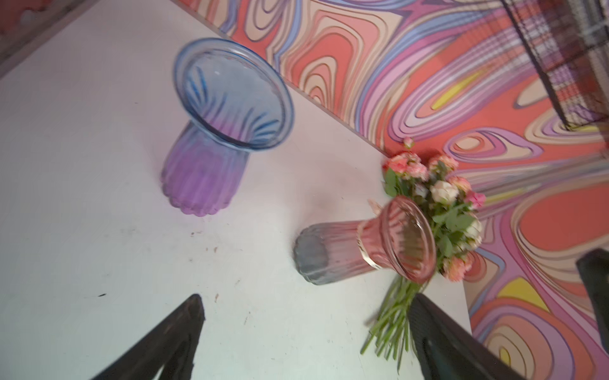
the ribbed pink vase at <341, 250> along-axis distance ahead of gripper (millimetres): 178
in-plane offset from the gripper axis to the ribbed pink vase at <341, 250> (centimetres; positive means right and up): [+5, -13]
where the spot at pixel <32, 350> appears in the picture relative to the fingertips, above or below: below
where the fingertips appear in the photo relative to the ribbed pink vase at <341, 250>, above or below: below
